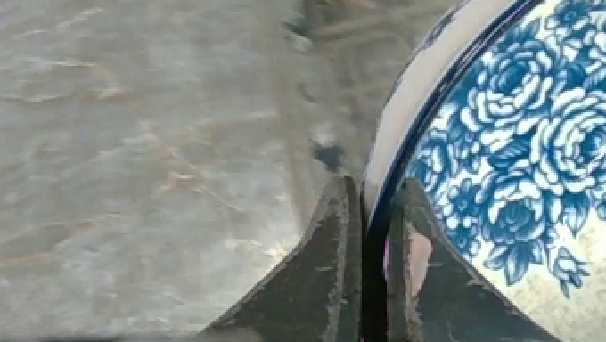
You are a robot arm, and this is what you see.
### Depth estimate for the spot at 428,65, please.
Roughly 13.1 cm from the viewpoint.

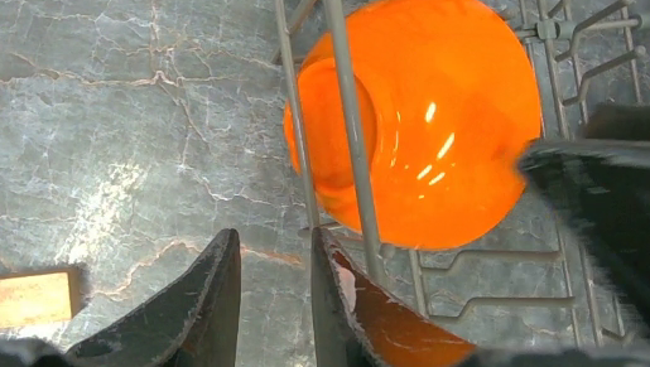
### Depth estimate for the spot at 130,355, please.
Roughly 6.9 cm from the viewpoint.

